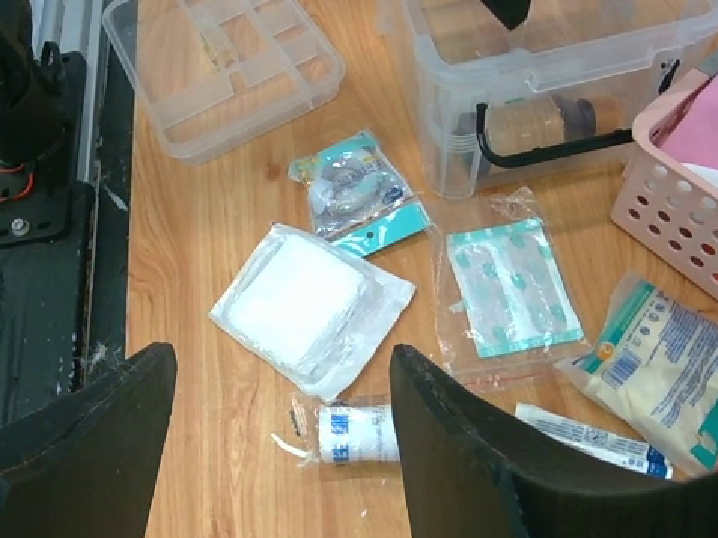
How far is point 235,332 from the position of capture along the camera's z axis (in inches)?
14.83

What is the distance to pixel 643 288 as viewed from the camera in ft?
1.18

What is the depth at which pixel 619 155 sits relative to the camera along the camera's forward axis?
42.7 cm

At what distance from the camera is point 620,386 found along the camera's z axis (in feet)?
1.07

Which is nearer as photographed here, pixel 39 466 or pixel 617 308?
pixel 39 466

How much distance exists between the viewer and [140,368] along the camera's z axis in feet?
0.40

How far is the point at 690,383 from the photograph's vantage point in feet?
1.08

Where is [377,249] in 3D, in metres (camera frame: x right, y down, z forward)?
(0.012, -0.013, 0.403)

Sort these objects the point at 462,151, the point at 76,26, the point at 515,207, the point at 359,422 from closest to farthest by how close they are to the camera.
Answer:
the point at 359,422 → the point at 462,151 → the point at 515,207 → the point at 76,26

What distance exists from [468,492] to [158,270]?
372 millimetres

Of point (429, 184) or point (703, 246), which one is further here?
point (429, 184)

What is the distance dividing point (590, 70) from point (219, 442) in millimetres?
298

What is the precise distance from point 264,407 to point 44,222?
23.3 centimetres

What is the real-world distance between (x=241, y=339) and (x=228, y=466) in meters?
0.08

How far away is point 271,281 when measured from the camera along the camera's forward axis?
0.39 metres

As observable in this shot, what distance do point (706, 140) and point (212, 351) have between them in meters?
0.32

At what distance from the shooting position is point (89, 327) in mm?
408

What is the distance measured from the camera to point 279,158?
0.45 meters

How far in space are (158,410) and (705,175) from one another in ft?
1.05

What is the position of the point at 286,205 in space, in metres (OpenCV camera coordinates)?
(-0.054, -0.047, 0.433)

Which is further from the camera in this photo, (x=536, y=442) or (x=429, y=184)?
(x=429, y=184)

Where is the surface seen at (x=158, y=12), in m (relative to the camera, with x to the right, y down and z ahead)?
(-0.189, -0.242, 0.541)

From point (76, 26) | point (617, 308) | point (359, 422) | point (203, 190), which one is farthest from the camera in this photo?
point (76, 26)
